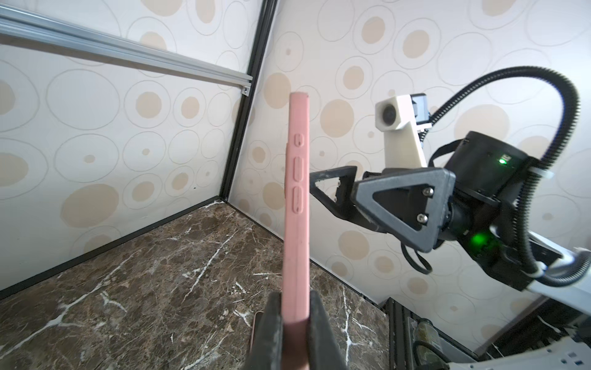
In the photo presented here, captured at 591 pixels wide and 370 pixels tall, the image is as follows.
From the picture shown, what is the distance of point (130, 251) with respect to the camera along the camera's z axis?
20.36 inches

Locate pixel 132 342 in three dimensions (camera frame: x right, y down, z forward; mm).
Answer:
(-294, 269, 378)

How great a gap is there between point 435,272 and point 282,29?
0.846 metres

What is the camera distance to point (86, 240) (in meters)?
0.491

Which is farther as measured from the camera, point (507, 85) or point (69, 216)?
point (507, 85)

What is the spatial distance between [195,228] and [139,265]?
17.8 centimetres

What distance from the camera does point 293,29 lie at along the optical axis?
0.636 m

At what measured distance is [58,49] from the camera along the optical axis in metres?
0.320

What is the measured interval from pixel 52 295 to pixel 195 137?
44.3 cm

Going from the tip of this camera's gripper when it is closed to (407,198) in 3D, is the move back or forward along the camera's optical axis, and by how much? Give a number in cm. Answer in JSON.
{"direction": "forward", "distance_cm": 8.9}

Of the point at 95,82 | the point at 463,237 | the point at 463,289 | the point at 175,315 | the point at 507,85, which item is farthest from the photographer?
the point at 463,289

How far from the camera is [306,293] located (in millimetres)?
78

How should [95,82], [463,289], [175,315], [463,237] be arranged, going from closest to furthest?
[463,237] < [95,82] < [175,315] < [463,289]

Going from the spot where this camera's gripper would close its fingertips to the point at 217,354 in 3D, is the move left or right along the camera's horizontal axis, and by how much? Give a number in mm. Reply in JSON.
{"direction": "left", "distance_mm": 148}

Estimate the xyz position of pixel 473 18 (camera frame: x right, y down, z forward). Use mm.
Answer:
(409, -353, 468)

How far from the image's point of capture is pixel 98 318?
387 mm

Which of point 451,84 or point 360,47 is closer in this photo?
point 451,84

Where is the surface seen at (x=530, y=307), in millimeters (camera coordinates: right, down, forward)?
(639, 307, 553)

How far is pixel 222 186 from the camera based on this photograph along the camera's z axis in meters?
0.863

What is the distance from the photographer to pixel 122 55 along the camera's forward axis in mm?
372

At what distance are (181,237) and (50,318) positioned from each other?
273 mm

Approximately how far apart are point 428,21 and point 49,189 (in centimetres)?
88.7

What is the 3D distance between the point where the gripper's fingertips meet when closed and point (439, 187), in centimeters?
15.2

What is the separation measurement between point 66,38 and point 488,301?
3.520 ft

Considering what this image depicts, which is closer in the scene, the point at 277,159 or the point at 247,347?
the point at 247,347

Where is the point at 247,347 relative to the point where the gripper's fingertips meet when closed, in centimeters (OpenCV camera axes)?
(-9.4, 26.8, 34.1)

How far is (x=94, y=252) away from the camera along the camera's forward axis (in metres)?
0.490
